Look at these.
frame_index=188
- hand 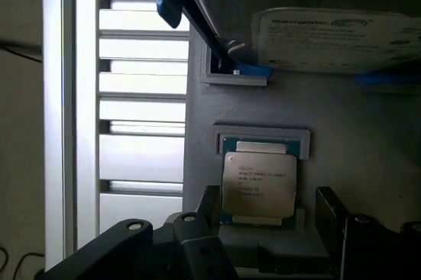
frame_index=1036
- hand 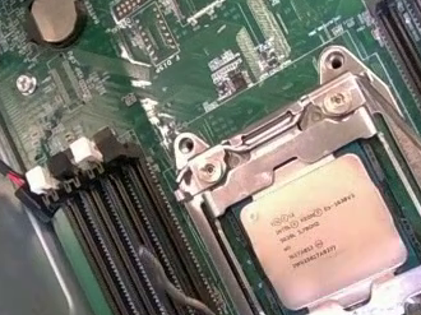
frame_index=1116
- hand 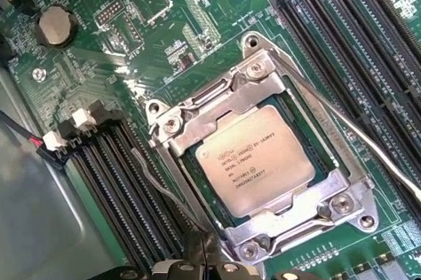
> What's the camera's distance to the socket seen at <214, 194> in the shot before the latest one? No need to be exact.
I'd say 17 centimeters.
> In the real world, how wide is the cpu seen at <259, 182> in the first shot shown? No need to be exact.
Close to 4 centimeters.
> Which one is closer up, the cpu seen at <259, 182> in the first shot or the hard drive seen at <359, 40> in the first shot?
The hard drive, it seems.
